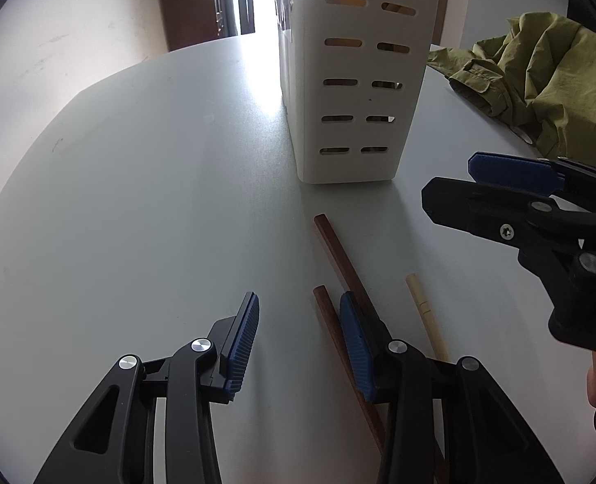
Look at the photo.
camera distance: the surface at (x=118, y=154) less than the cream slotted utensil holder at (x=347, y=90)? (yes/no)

no

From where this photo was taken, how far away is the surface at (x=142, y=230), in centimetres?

15.6 cm or so.

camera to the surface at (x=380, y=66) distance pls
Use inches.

4.0 in.

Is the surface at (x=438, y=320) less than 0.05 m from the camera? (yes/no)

no

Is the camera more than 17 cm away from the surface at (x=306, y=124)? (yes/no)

no

